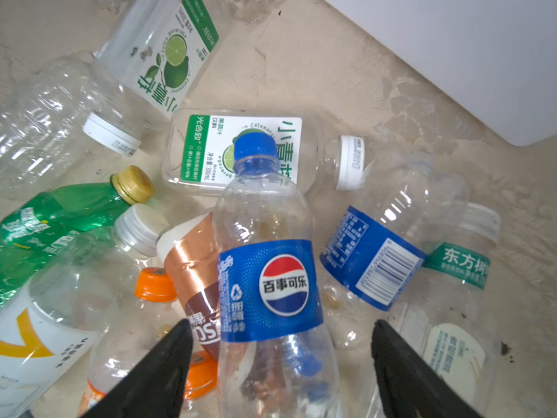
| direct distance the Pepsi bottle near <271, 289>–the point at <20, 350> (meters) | 0.185 |
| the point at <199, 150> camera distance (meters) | 0.187 |
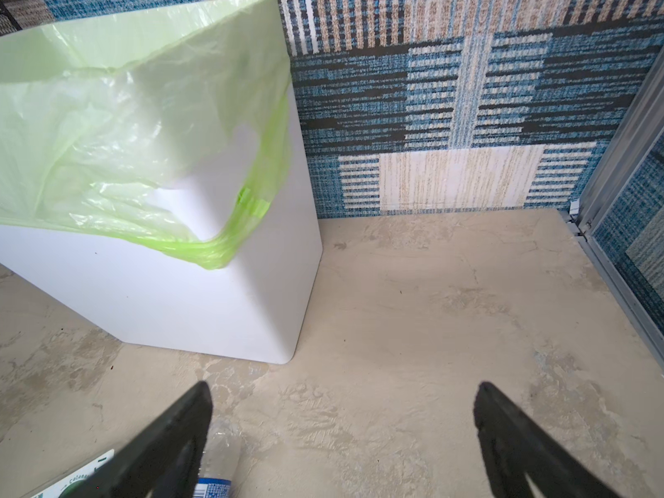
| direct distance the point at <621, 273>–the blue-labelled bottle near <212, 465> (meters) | 0.610 |
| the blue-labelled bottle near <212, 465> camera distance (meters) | 0.302 |
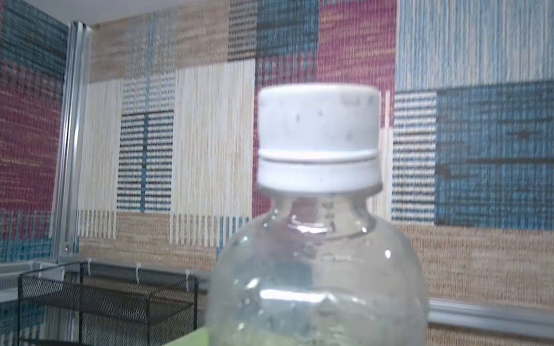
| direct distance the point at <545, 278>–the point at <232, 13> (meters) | 0.720 |
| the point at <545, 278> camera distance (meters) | 0.406 |
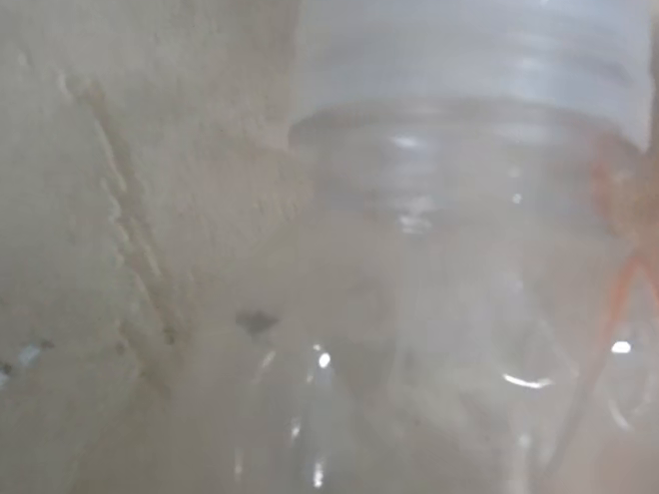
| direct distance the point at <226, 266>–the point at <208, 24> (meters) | 0.032 |
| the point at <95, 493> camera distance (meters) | 0.103 |
